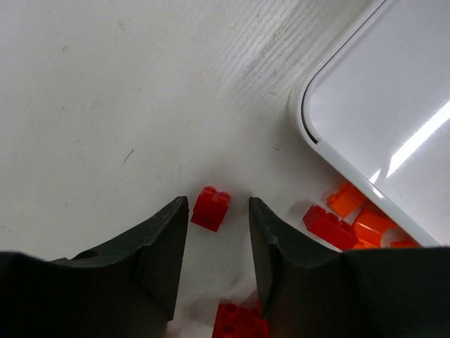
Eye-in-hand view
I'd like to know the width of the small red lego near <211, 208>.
1.6 cm
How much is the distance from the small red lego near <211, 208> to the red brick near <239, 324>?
6.8 cm
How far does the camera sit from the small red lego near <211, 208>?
14.1 cm
